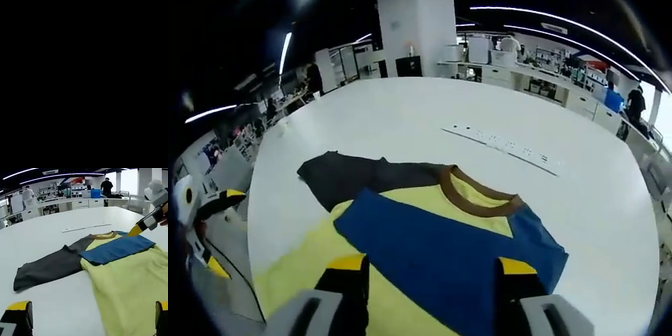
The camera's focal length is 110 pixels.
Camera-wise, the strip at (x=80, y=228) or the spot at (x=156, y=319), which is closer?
spot at (x=156, y=319)
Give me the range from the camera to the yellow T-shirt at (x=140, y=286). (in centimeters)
22.5
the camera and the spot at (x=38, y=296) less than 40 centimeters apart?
Yes.
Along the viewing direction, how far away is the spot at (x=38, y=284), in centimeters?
25.8
